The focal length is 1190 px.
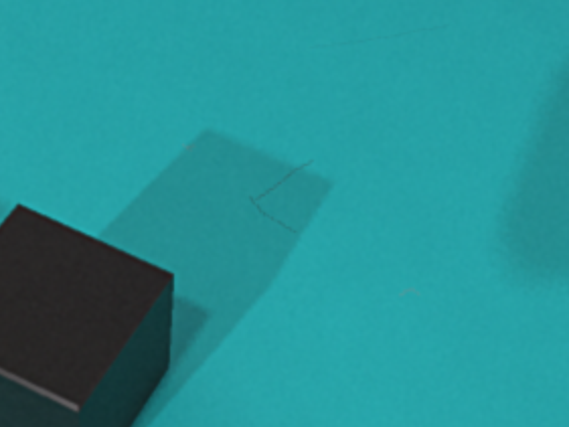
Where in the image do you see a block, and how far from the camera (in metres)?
(47, 347), 0.210 metres

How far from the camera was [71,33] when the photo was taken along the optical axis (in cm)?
31.2

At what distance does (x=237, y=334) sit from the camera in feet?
0.843

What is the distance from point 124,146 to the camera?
28.9cm

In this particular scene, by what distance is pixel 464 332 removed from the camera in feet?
0.865

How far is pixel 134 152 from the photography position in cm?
28.8
